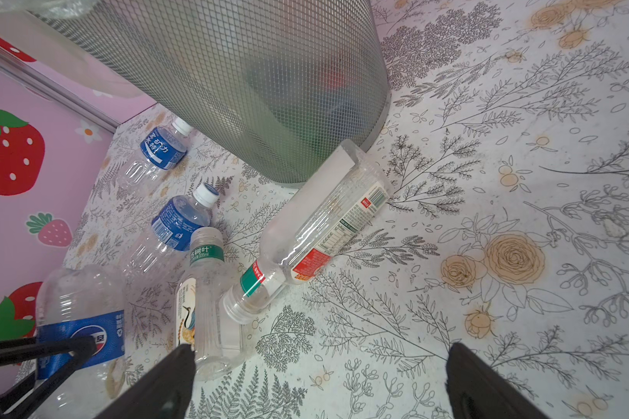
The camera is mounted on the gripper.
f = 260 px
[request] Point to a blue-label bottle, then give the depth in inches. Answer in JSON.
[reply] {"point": [179, 226], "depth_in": 13.9}
